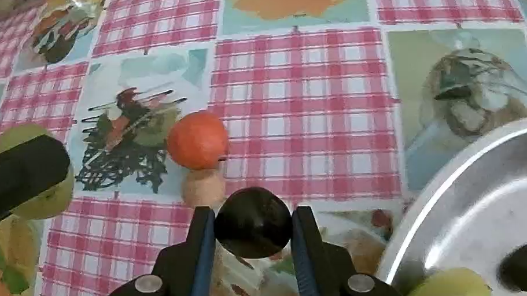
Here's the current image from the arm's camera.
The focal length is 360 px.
Suppose the round shiny metal tray at (506,156) gets bumped leftward in the photo. Does that move it toward the centre?
yes
With focus locked on the small dark round fruit at (253,219), does the little tan round fruit at (202,188) sit behind the focus or in front of the focus?
behind the focus
To protect a centred gripper from the round shiny metal tray at (506,156), on which side should a bumper pad go, right or left?
right
Rotating the picture 90 degrees counterclockwise, which would sit farther right, the small dark round fruit at (253,219) or the small orange round fruit at (196,137)?
the small dark round fruit
